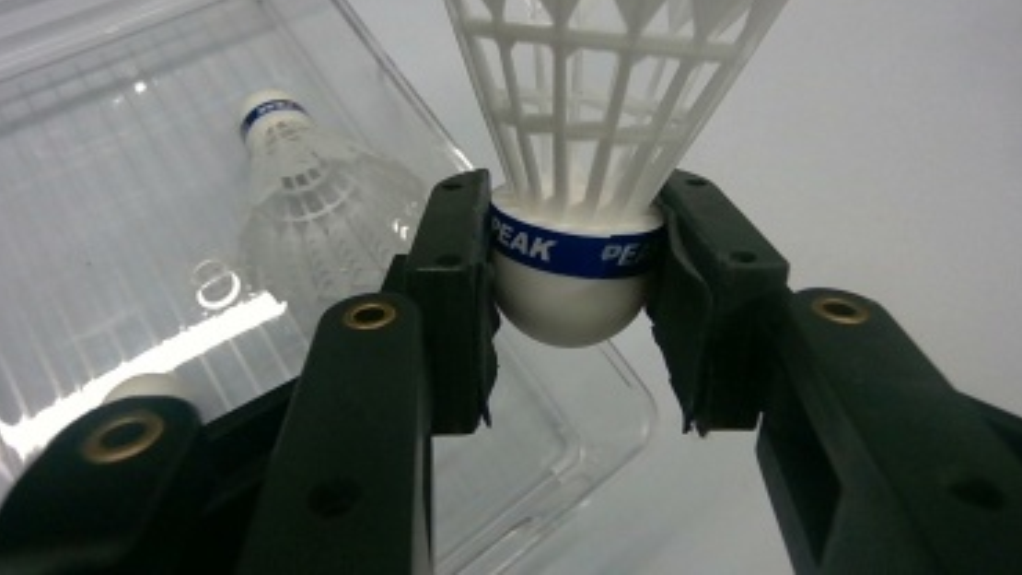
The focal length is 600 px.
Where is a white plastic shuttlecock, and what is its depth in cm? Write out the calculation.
Location: (338, 200)
Edges: (257, 285), (348, 139)
Apparent size = sqrt((348 - 257)^2 + (285 - 139)^2) = 172 px
Real size: about 6.3 cm
Distance from the camera = focal length * real size / apparent size = 600 * 6.3 / 172 = 22.0 cm
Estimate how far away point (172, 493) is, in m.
0.06
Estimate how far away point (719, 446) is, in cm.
22.1
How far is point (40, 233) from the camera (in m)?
0.22
